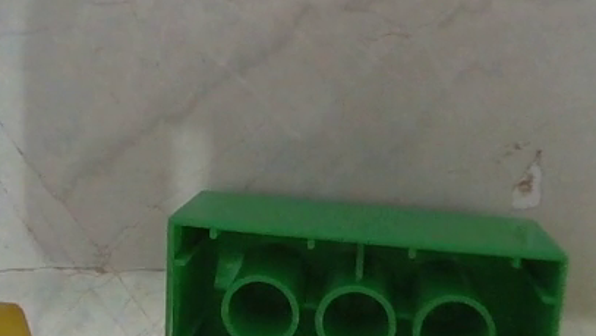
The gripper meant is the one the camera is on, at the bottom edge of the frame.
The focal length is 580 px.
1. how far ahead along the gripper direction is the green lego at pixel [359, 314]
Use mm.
9 millimeters.
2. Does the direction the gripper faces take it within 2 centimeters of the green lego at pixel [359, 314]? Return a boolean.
True
